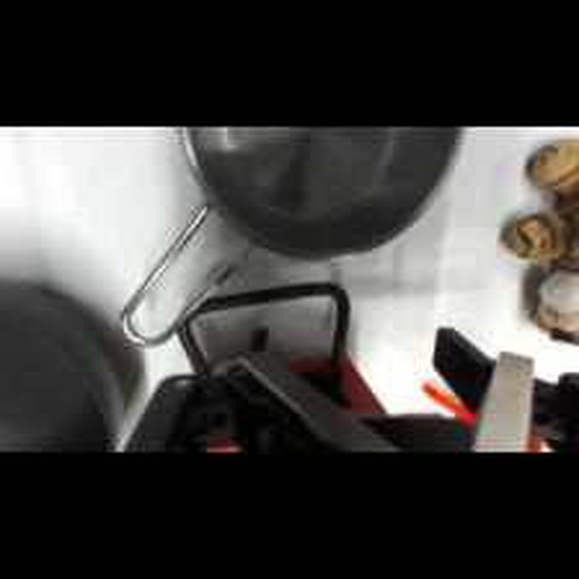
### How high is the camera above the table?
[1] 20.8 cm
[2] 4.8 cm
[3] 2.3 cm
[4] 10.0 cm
1

